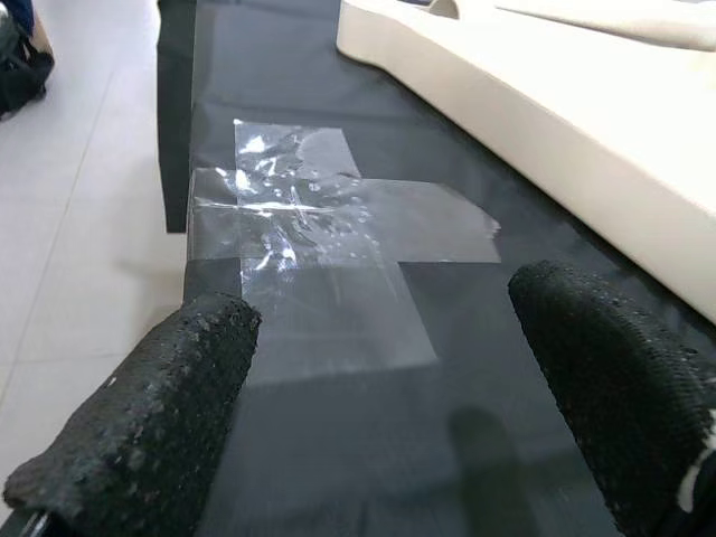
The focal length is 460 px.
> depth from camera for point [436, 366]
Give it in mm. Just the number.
152
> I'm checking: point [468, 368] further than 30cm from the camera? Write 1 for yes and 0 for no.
0
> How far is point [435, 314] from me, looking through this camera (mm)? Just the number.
169
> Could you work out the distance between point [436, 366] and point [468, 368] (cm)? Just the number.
1.1
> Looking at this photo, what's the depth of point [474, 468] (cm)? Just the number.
12.7
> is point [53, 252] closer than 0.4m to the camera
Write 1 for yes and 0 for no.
0
